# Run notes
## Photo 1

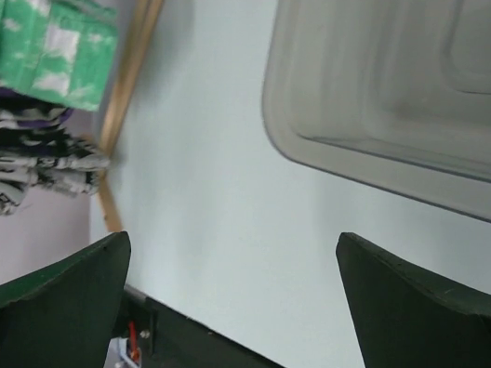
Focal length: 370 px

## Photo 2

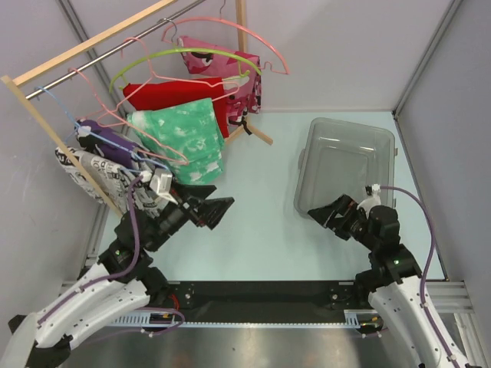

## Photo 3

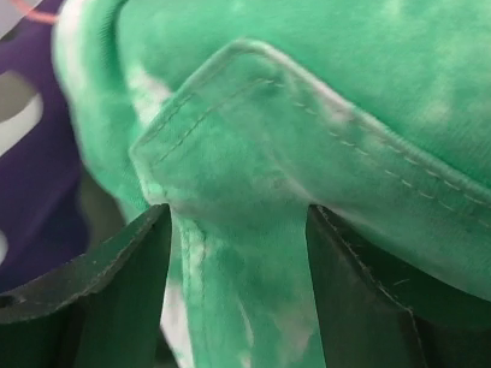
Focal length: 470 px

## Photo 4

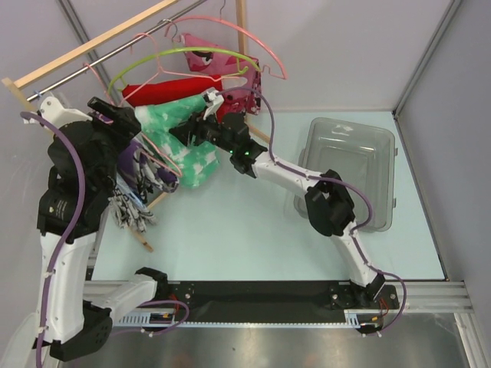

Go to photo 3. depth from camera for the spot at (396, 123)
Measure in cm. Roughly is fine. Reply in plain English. Roughly 11 cm from the viewpoint.
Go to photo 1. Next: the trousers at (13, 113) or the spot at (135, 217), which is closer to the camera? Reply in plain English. The trousers at (13, 113) is closer to the camera.
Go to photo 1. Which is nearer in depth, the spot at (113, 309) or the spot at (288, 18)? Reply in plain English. Closer: the spot at (113, 309)
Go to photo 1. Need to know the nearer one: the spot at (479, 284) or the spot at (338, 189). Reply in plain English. The spot at (479, 284), by the look of it.
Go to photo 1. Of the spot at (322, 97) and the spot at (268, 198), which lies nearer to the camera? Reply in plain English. Going with the spot at (322, 97).
